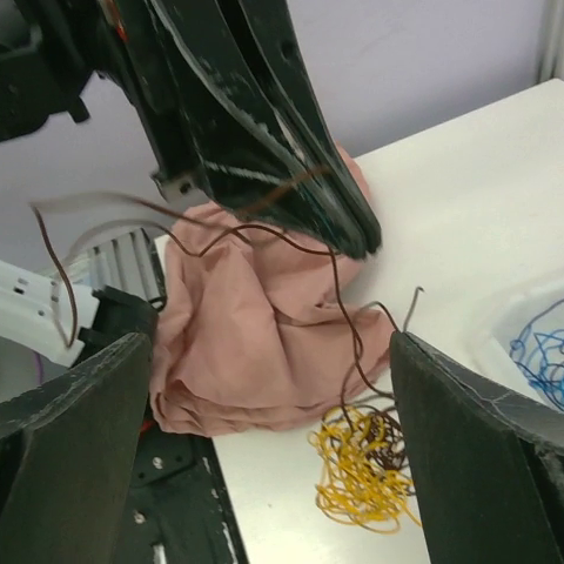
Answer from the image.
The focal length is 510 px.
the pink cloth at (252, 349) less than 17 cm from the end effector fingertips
No
